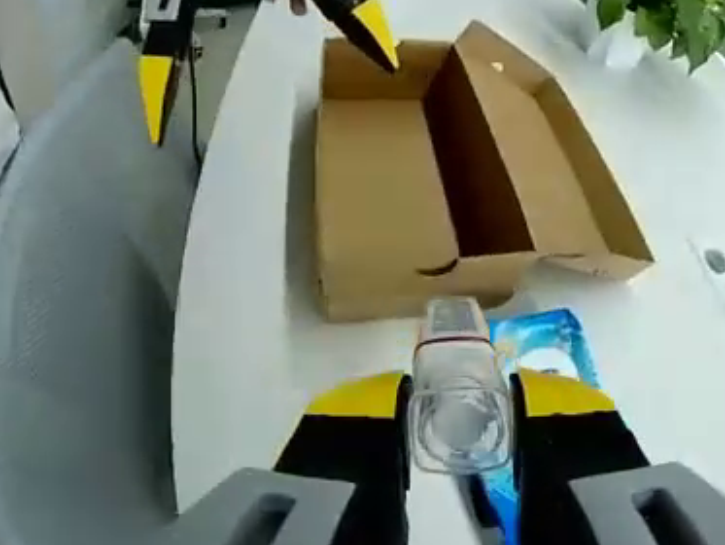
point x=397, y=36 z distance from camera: 56.8 cm
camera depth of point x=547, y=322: 29.6 cm
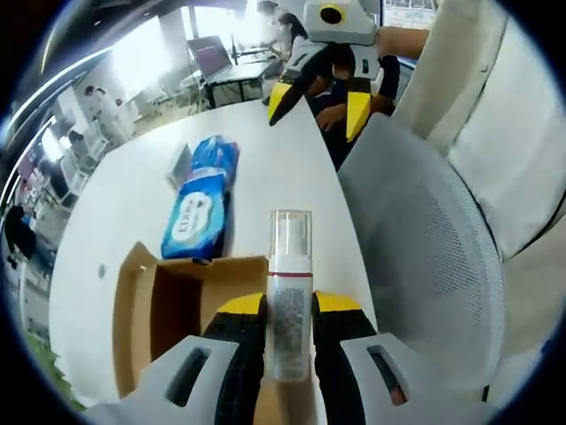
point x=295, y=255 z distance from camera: 11.2 cm
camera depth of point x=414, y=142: 21.7 cm
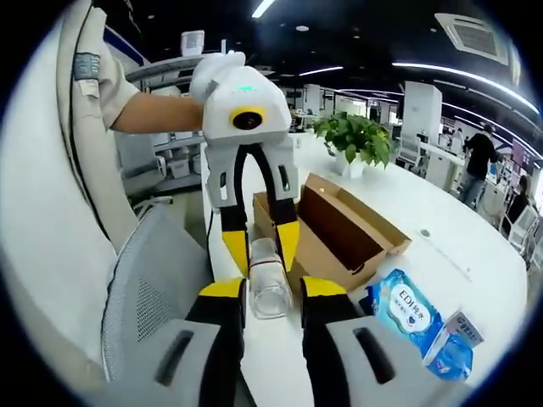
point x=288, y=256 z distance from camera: 15.6 cm
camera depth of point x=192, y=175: 242.0 cm
